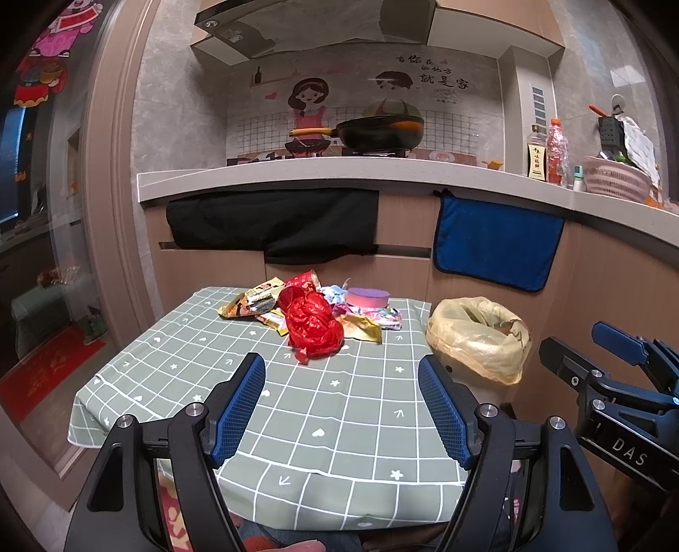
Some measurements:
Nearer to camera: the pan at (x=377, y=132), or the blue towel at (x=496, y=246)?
the blue towel
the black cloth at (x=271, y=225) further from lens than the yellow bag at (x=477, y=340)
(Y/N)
Y
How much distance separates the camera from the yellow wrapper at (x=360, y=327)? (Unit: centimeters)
49.4 centimeters
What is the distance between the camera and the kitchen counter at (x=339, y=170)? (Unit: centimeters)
55.7 centimeters
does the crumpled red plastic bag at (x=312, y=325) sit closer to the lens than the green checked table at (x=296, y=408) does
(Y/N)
N
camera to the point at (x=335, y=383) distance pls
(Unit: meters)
0.374 meters
